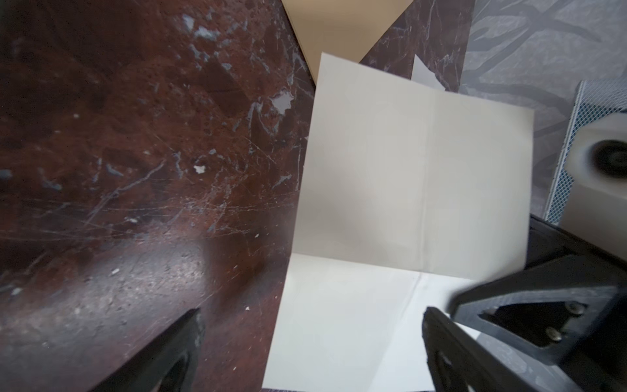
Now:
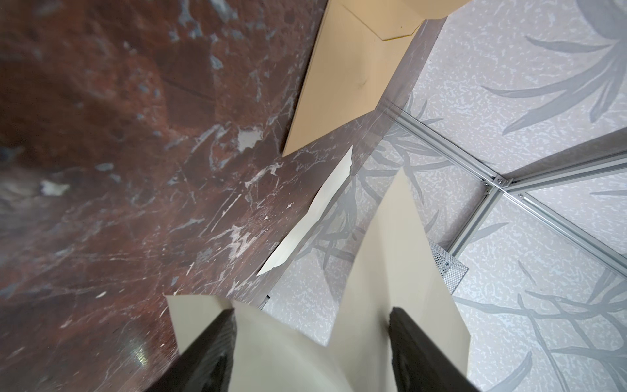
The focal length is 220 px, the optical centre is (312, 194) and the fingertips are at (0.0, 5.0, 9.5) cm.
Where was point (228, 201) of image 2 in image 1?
[300, 156]
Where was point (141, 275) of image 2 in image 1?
[274, 223]
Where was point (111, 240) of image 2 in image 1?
[240, 196]
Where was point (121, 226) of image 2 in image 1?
[240, 187]
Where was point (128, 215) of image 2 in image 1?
[240, 178]
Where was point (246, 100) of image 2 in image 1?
[260, 77]
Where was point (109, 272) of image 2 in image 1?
[252, 219]
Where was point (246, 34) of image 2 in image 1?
[231, 37]
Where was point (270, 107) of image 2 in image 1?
[282, 71]
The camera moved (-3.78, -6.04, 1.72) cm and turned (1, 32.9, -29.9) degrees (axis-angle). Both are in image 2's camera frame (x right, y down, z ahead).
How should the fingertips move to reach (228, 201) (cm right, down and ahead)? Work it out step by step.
Match in image 1: (300, 156)
Lens distortion: small
With the camera's turn undone = (300, 156) rotated by (-1, -32.9, 29.9) degrees = (186, 115)
Parallax in y = 115 - 201 = -86 px
Pixels from centre = 115 - 194 = -79 px
Depth = (focal length * move down - pixels from centre * move ahead) / parallax = (220 * (-6.04) - (-79) * 1.72) / (-86) = (-1328.8 - (-135.88)) / (-86) = -1192.92 / (-86) = 13.9 cm
Right of the camera = (x - centre x) * depth / focal length = (228 - 312) * 13.9 / 220 = -5.3 cm
Down from the camera = (y - centre y) * depth / focal length = (201 - 194) * 13.9 / 220 = 0.4 cm
From the fingertips = (right, down, depth) - fingertips = (-5.3, 0.4, 13.9) - (0.0, 5.0, 9.5) = (-5.3, -4.6, 4.4) cm
Between the fingers? no
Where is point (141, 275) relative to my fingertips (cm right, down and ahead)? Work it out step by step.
Match in image 1: (274, 223)
Lens distortion: small
With the camera's turn undone = (274, 223) rotated by (-1, -32.9, 29.9) degrees = (100, 166)
Parallax in y = 166 - 275 = -109 px
Pixels from centre = 166 - 194 = -28 px
Depth = (focal length * move down - pixels from centre * move ahead) / parallax = (220 * (-6.04) - (-28) * 1.72) / (-109) = (-1328.8 - (-48.16)) / (-109) = -1280.64 / (-109) = 11.7 cm
Right of the camera: about -9.1 cm
Down from the camera: about 4.0 cm
From the fingertips = (right, down, depth) - fingertips = (-9.1, 4.0, 11.7) - (0.0, 5.0, 9.5) = (-9.1, -1.0, 2.2) cm
Between the fingers? no
